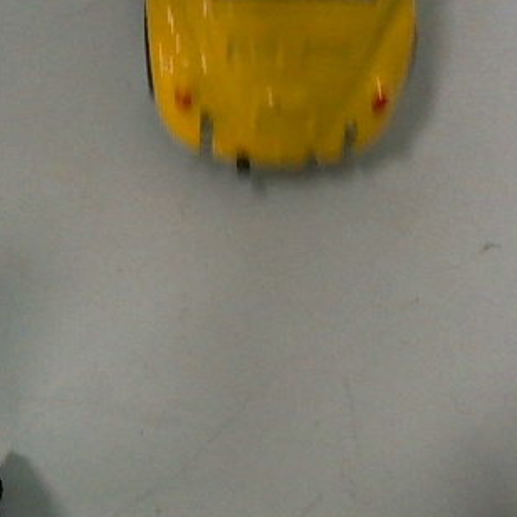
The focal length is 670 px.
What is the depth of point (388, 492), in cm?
10.7
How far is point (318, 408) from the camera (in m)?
0.110
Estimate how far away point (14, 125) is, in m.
0.117
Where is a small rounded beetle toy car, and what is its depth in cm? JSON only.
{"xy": [279, 4], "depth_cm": 10.5}
